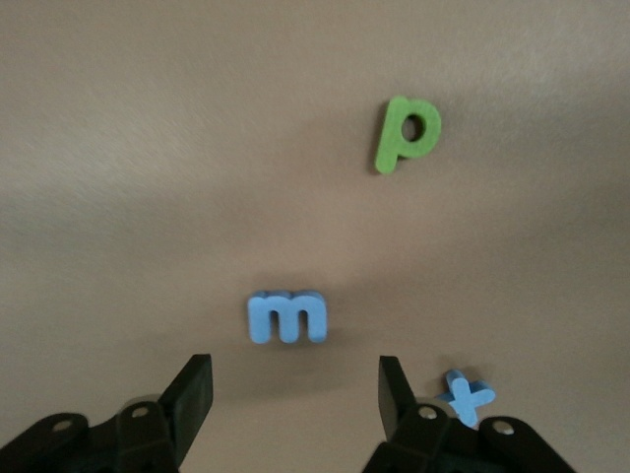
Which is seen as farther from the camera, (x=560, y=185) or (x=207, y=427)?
(x=207, y=427)

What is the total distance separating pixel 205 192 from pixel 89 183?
53 mm

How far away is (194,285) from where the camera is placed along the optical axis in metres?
0.184

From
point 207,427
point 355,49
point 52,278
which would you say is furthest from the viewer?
point 207,427

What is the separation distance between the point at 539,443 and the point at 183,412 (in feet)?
0.343

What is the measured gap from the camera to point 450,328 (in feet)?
0.625

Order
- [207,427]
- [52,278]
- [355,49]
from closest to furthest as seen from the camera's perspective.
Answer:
[355,49] < [52,278] < [207,427]

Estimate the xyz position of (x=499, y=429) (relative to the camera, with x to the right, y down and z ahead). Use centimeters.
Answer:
(4.9, 5.0, 10.1)

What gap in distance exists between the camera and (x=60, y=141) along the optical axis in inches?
6.61

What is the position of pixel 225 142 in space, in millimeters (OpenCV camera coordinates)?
(-41, -43, 169)

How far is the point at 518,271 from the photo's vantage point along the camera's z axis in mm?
184

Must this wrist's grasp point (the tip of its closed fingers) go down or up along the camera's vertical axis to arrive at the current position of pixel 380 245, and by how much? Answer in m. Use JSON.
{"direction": "up", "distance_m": 0.060}

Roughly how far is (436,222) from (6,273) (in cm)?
20.7

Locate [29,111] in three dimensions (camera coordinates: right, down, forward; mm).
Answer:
(-126, -56, 165)

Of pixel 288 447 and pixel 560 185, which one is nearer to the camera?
pixel 560 185

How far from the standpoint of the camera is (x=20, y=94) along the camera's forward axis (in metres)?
0.163

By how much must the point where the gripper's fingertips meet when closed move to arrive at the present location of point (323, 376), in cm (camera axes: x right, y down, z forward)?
(1.3, 0.8, 3.2)

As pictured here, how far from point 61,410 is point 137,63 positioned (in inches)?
7.05

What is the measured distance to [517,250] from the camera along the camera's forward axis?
181 mm

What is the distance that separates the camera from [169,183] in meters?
0.173

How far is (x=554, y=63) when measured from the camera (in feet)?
0.532

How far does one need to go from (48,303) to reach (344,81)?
0.176m

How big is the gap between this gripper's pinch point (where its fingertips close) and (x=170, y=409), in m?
0.059

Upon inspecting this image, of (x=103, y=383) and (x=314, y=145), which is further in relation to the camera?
(x=103, y=383)

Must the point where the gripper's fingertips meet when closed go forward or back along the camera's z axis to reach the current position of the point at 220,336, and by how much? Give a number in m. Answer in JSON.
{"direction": "forward", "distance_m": 0.026}

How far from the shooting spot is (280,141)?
6.65 inches

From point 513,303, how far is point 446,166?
0.077 metres
